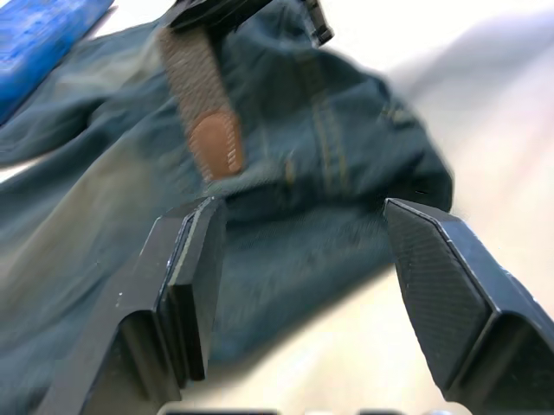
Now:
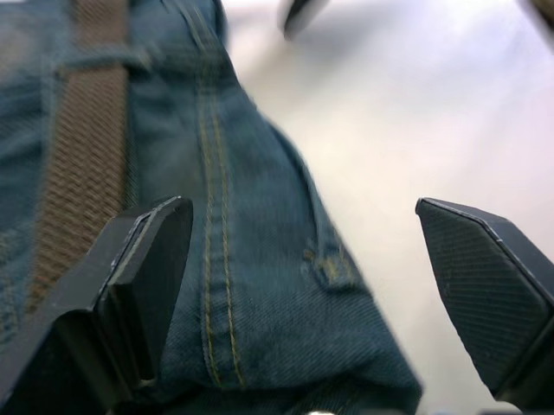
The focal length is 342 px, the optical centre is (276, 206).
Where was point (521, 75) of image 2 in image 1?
out of view
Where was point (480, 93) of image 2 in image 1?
[517, 35]
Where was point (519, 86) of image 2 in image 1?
out of view
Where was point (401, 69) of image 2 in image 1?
[447, 28]
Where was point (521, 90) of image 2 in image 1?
out of view
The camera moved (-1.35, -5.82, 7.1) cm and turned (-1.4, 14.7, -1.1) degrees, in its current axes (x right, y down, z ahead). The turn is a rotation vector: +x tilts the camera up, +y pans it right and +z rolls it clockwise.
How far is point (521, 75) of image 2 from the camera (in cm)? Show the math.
Same point in image 1: out of view, so can't triangulate
Estimated depth ≈ 20.5 cm
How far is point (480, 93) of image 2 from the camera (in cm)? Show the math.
Same point in image 1: (517, 35)
Lens distortion: too large to triangulate
Estimated depth ≈ 19.9 cm
